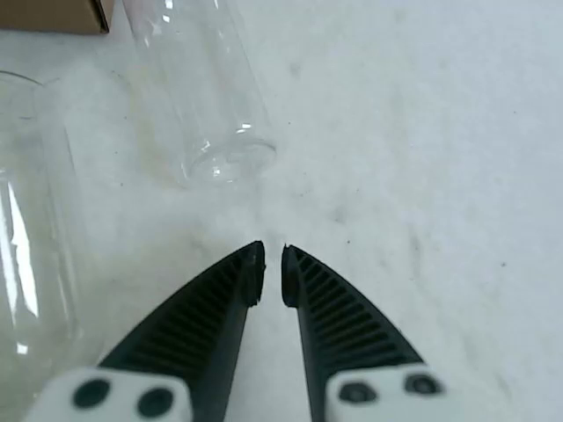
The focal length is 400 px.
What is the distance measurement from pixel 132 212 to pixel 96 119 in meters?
0.048

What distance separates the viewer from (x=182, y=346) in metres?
0.091

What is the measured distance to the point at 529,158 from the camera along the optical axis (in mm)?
205

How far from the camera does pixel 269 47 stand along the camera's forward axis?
0.201 m

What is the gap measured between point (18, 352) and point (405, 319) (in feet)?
0.482

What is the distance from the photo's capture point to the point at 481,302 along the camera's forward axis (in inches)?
6.79

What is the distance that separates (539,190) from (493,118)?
4.4cm

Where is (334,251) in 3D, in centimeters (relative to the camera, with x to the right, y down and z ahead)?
(2.0, 1.7, 17.1)

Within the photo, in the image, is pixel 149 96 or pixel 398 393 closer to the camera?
pixel 398 393

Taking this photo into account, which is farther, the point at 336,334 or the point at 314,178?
the point at 314,178

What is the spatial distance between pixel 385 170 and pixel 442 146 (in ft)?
0.113

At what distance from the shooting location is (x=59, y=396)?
7.2cm

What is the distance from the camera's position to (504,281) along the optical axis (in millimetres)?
178

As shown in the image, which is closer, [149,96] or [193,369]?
[193,369]

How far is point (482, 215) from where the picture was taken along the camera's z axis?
187mm

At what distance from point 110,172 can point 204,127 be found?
4.5cm

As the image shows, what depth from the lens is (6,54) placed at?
0.178m

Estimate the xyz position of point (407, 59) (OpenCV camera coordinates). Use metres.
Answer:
(0.063, -0.081, 0.213)

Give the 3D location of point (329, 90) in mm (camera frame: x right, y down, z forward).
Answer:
(20, -61, 198)

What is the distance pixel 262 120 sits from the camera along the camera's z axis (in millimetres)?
187

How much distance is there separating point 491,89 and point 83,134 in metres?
0.207
